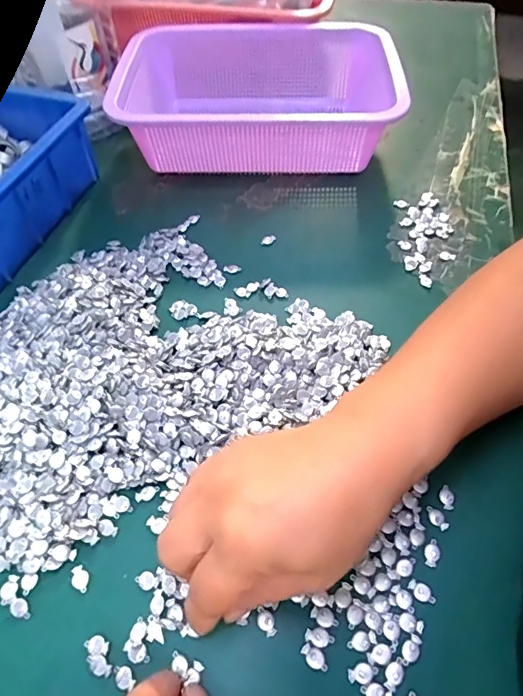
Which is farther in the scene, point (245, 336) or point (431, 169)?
point (431, 169)

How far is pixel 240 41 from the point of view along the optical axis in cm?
49.0

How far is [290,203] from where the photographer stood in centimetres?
42.9

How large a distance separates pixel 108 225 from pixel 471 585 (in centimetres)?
38.3

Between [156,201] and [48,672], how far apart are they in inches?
14.36

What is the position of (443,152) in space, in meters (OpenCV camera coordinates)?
(0.186, -0.201, 0.479)

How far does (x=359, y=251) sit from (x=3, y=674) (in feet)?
1.19

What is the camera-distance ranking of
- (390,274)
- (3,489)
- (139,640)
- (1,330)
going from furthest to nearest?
1. (390,274)
2. (1,330)
3. (3,489)
4. (139,640)

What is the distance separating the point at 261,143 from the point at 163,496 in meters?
0.30

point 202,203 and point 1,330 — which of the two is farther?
point 202,203

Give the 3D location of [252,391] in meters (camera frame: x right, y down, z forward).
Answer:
(-0.006, 0.029, 0.309)

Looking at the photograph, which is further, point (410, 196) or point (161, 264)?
point (410, 196)

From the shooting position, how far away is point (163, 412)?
29.4 cm

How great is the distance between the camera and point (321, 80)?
516 millimetres

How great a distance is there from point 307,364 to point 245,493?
136mm

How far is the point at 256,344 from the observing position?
0.32 metres

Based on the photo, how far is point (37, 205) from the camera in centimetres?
39.3

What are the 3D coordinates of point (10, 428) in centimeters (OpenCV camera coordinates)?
(-14.9, 4.8, 27.7)

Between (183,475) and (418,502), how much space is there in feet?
0.46

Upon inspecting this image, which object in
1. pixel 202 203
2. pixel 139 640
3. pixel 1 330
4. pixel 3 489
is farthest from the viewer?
pixel 202 203

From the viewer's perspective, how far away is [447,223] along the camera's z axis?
0.41 meters

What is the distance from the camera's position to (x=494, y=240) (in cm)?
40.3

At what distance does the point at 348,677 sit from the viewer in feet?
0.73
